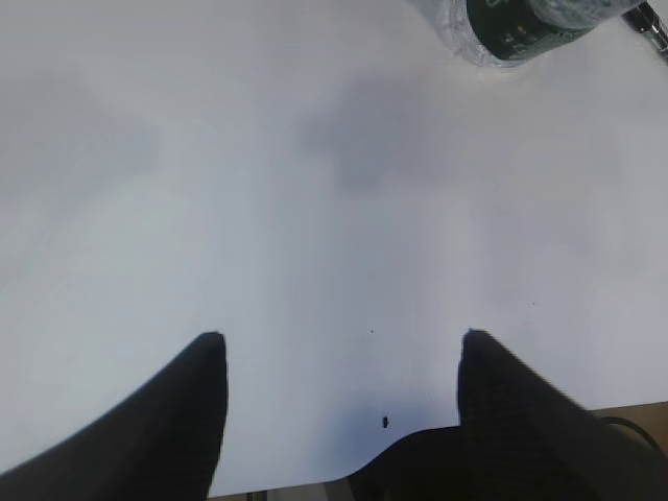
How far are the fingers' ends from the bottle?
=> approximately 20.2 cm
